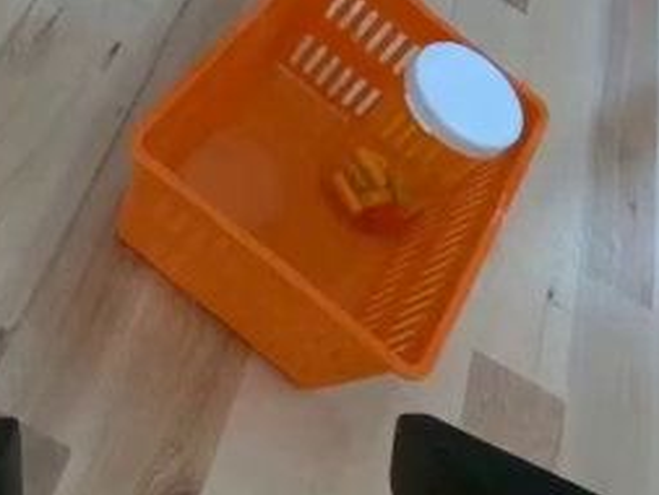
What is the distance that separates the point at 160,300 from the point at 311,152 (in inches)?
4.15

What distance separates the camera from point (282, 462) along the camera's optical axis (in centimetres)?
28.4

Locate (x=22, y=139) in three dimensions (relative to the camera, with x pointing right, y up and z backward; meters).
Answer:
(-0.109, 0.039, -0.289)

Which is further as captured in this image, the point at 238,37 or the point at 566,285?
the point at 566,285

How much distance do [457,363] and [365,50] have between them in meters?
0.131

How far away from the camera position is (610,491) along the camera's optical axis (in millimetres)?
359

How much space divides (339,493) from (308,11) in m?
0.189

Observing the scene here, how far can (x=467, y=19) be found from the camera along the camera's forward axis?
1.542 ft

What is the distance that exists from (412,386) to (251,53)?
0.456 ft

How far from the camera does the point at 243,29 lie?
0.288m

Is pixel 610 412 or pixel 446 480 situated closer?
pixel 446 480

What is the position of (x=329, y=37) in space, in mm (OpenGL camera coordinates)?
(-2, 85, -360)

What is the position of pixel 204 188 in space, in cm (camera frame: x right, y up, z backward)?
(-4.8, 2.2, -32.1)

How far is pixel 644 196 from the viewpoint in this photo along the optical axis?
474 mm

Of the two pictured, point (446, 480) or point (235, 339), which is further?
point (235, 339)

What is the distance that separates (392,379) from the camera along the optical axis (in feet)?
1.073

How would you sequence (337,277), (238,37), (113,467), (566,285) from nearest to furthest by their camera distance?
(113,467), (238,37), (337,277), (566,285)

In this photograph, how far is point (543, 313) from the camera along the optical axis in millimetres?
389

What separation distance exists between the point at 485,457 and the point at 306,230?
0.247 meters

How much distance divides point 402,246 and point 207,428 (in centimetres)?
11.6

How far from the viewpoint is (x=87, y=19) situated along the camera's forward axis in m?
0.333

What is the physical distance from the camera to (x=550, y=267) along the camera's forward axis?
1.338 feet

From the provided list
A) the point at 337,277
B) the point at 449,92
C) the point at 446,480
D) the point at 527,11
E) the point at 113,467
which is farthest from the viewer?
the point at 527,11
